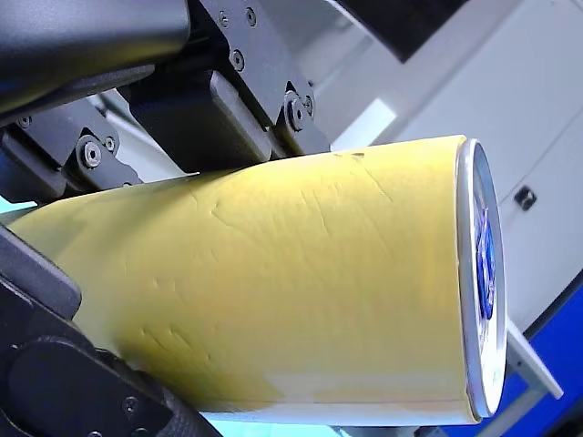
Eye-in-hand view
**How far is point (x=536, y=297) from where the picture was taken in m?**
Approx. 2.45 m.

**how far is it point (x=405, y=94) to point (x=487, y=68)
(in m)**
Approx. 0.40 m.

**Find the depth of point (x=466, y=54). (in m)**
Approx. 2.34 m.

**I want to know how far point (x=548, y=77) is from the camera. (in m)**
Approx. 2.25 m.

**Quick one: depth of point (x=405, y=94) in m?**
Approx. 2.50 m.

